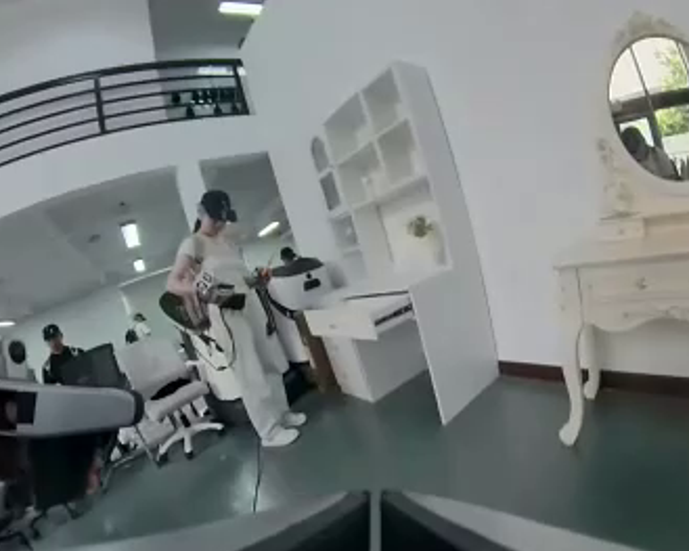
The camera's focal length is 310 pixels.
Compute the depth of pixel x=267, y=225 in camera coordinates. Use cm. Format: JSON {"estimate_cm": 554.6}
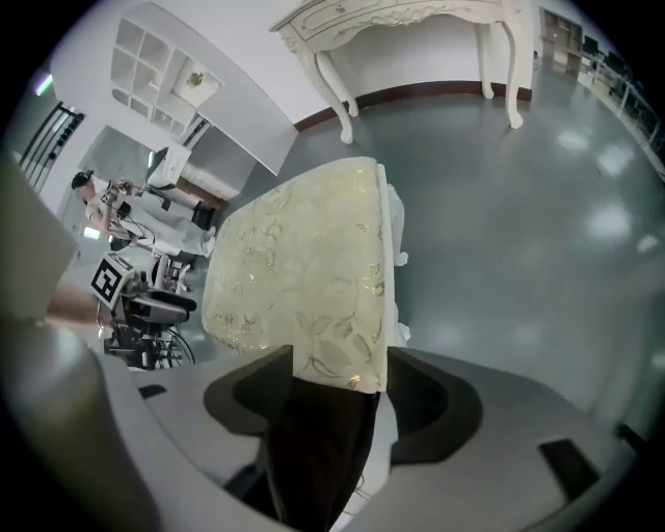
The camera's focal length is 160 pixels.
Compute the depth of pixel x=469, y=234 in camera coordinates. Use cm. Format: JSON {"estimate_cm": 42.8}
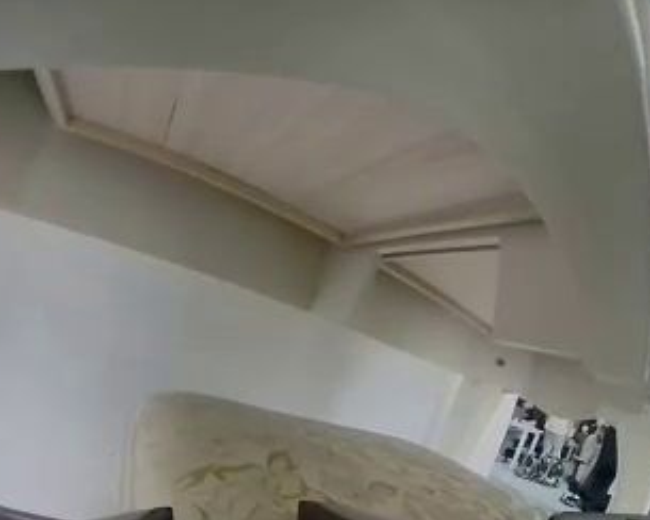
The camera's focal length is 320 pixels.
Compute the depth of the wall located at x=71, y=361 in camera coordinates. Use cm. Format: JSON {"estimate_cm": 33.7}
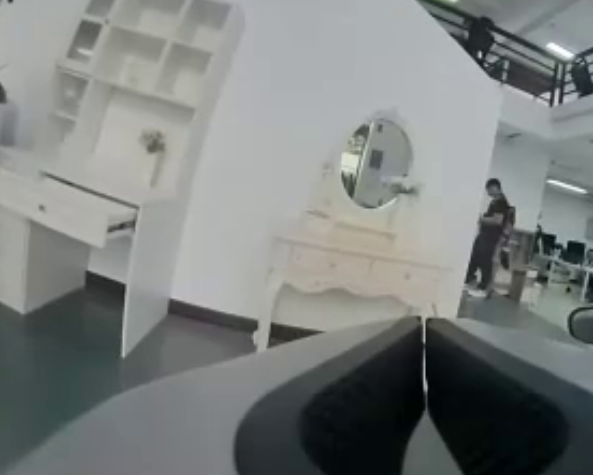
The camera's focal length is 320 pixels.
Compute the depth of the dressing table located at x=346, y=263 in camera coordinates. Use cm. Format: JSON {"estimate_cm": 166.8}
